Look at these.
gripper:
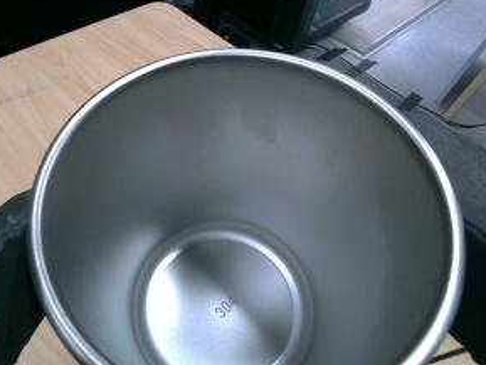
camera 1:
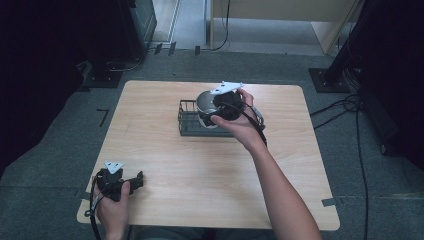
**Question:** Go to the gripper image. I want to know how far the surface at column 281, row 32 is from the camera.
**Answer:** 148.3 centimeters

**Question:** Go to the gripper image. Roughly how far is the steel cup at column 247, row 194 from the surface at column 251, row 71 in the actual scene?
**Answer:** 3.5 centimeters

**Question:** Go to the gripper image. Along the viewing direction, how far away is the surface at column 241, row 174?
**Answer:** 10.2 centimeters

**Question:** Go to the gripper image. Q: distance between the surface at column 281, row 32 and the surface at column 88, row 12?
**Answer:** 76.5 centimeters

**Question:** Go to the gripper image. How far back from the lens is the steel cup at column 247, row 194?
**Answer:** 10.6 centimeters

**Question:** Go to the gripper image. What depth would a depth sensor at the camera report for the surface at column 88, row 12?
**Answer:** 103.4 centimeters

